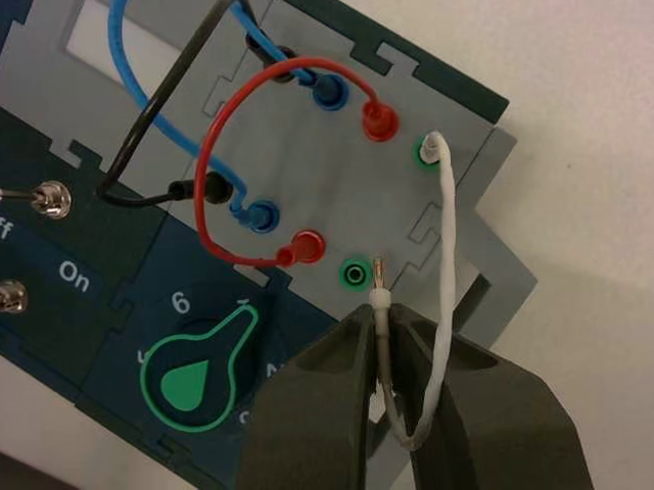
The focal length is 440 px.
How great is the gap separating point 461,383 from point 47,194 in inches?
7.90

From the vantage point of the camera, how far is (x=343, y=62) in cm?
16.8

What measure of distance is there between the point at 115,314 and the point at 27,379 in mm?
189

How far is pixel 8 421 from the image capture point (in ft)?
1.12

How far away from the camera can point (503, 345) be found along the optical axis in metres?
0.26

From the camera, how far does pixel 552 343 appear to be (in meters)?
0.25

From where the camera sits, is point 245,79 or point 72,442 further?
point 72,442

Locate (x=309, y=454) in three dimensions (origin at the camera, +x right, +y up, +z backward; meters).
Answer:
(-0.003, -0.034, -0.069)

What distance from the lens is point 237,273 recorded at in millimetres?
191

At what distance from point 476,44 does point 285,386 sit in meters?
0.23

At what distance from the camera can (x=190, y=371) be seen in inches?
7.03

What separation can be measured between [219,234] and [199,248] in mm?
11

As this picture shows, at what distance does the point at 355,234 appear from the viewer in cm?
17.7

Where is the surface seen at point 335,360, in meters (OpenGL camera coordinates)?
(0.002, -0.025, -0.093)

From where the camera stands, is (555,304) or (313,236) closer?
(313,236)

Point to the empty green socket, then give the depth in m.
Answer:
(355, 272), 0.180 m

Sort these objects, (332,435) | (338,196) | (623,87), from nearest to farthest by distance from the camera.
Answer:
(332,435)
(338,196)
(623,87)

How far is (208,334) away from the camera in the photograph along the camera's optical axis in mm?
175
